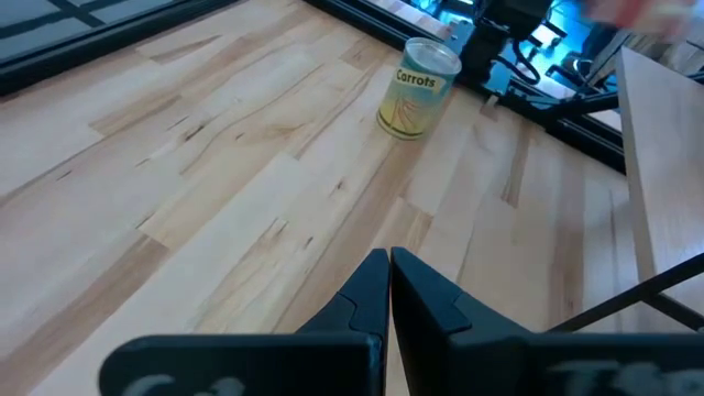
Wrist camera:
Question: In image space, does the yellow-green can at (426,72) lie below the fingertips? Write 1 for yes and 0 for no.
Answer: 0.

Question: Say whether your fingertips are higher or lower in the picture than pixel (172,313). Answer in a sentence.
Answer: The fingertips are higher in the picture.

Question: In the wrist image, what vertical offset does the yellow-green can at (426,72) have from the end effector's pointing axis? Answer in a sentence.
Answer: For the arm to point straight at the yellow-green can at (426,72), its up/down shift in the gripper's own frame is 56 millimeters up.

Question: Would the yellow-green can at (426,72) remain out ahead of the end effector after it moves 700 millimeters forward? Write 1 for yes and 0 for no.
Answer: 0

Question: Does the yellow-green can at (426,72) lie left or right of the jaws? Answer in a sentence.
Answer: The lateral correction needed for the yellow-green can at (426,72) is to the right.

